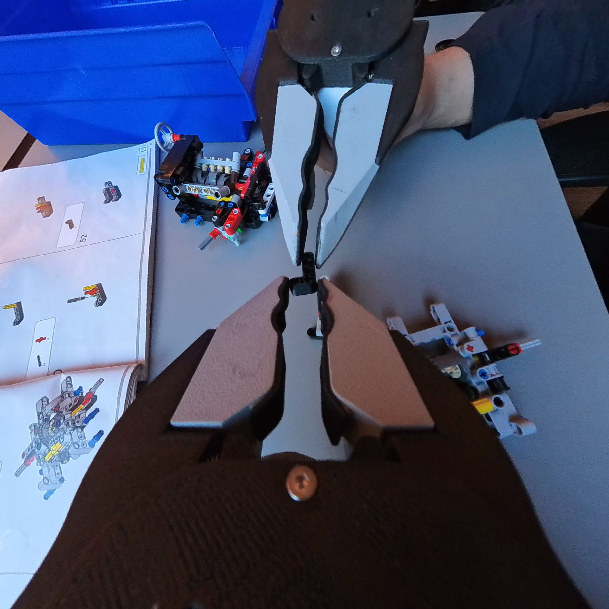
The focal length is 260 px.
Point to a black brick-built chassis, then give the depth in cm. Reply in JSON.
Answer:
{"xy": [214, 191], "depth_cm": 21.2}

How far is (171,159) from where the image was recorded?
21.6cm

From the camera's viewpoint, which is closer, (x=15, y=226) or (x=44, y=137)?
(x=15, y=226)

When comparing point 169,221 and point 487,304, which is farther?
point 169,221

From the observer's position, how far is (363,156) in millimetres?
139

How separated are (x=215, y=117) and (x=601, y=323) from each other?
0.372 metres

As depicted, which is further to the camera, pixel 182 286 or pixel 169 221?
pixel 169 221

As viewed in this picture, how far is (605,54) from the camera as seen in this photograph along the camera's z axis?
8.28 inches

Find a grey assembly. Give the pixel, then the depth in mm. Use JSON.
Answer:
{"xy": [468, 362], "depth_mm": 163}

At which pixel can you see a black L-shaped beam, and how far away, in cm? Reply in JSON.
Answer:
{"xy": [302, 290], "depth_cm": 14.2}

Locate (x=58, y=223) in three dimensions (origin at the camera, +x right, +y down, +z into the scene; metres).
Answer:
(-0.252, -0.083, 0.262)

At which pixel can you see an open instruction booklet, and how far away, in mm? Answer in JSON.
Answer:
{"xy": [75, 247], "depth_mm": 247}

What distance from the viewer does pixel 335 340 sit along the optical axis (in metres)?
0.090

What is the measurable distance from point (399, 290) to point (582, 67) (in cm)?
24.9

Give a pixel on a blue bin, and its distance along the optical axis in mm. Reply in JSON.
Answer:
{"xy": [115, 66], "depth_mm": 222}

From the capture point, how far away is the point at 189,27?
0.190 m

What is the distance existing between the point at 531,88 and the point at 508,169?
0.070 metres

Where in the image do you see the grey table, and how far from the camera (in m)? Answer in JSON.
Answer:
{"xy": [445, 230], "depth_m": 0.219}

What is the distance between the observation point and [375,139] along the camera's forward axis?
0.137 m

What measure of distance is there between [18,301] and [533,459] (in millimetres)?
413

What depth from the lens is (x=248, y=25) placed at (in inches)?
13.11

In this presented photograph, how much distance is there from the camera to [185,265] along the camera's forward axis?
0.233 meters

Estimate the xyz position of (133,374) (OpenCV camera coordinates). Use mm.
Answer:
(-124, 50, 185)
